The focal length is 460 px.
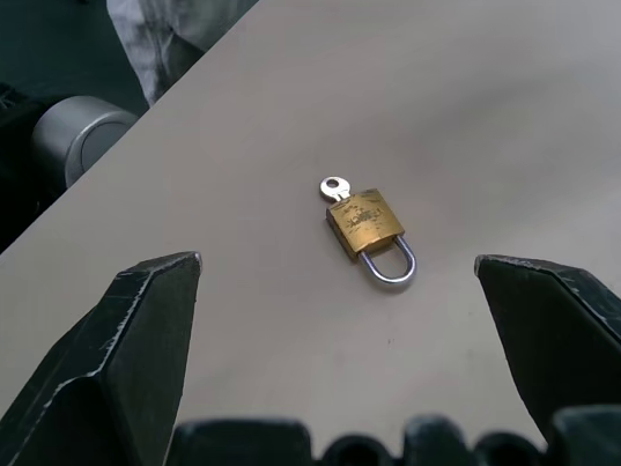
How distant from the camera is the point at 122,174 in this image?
188 millimetres

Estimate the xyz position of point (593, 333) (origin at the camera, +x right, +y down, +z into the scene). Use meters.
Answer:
(0.041, 0.015, 0.066)

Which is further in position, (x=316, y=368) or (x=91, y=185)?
(x=91, y=185)

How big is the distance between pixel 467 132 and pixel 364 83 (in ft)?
0.180

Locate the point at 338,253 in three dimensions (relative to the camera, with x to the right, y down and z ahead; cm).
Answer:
(1.1, 0.8, 17.7)

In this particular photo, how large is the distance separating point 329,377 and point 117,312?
0.098m

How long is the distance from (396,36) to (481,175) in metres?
0.097

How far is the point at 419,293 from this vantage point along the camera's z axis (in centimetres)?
17.1

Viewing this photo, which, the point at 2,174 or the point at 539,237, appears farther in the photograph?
the point at 2,174

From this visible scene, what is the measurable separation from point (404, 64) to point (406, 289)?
126 mm

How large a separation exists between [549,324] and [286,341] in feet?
0.314

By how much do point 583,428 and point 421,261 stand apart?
0.129 meters

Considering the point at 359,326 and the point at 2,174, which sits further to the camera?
the point at 2,174

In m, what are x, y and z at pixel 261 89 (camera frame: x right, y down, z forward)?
(-0.023, -0.069, 0.219)

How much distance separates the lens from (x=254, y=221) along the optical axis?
18.1 centimetres

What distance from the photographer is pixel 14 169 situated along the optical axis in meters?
0.303

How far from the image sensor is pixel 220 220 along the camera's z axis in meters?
0.180

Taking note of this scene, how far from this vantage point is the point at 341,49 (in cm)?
23.8

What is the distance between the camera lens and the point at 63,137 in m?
0.317

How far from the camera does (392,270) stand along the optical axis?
17.5 centimetres

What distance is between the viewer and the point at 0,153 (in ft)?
0.979

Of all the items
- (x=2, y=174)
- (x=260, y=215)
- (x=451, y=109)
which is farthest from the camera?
(x=2, y=174)

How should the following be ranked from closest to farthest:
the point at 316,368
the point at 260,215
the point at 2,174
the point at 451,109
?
the point at 316,368 < the point at 260,215 < the point at 451,109 < the point at 2,174
